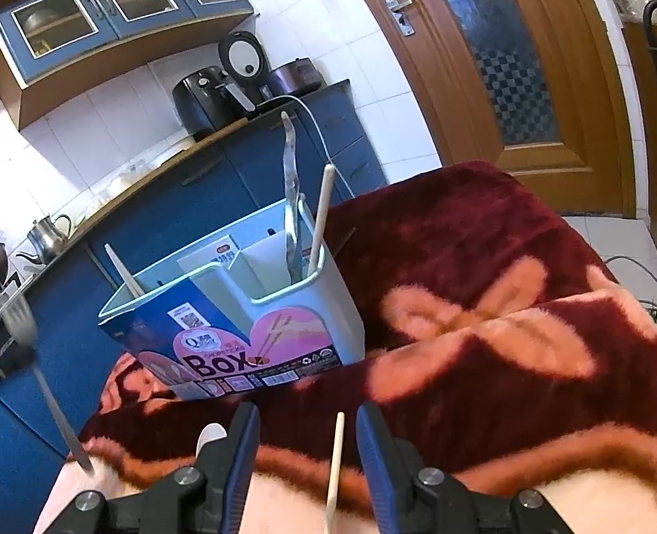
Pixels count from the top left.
How far is the spot at column 105, row 263 from me, looking through this camera? Report lengths in cm. Format: JSON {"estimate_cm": 64.7}
i need the depth for the spot at column 429, row 405
Report lengths in cm. Format: JSON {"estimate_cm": 17.5}
Taking depth into account, what's the distance between the spot at column 134, row 130 and the spot at column 263, row 112? Report lengths in cm. Format: JSON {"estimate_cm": 53.4}
